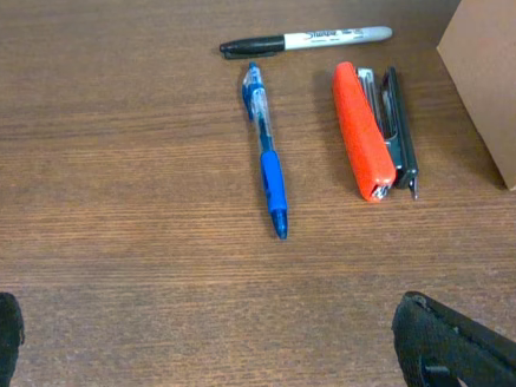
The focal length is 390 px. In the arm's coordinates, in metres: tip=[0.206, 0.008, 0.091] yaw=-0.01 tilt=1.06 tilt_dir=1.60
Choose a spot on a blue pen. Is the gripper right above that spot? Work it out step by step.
Blue pen: pixel (254, 92)
Spot straight below the gripper: (223, 371)
Error right in the picture ≈ 0.023 m
Error up in the picture ≈ 0.176 m
Picture right, in the arm's axes = (cos(yaw), sin(yaw)) = (cos(-0.01), sin(-0.01)) = (1.000, -0.010)
Picture up, in the arm's axes = (-sin(yaw), cos(yaw)) = (0.010, 1.000)
Move = error right * picture right + error up * picture up = 0.023 * (1.000, -0.010) + 0.176 * (0.010, 1.000) = (0.025, 0.176) m
New position = tip + move = (0.206, 0.008) + (0.025, 0.176) = (0.231, 0.184) m
Length of the move = sqrt(0.025^2 + 0.176^2) = 0.178 m
Lined up (within 0.02 m)? 0.178 >= 0.02, so no
